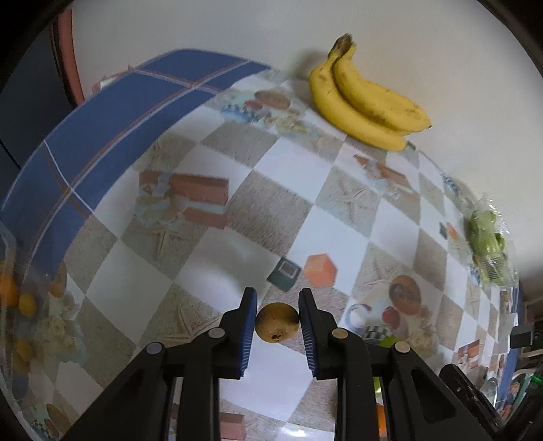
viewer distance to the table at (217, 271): 0.157 m
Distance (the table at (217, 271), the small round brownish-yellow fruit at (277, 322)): 0.073 m
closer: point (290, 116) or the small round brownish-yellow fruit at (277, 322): the small round brownish-yellow fruit at (277, 322)
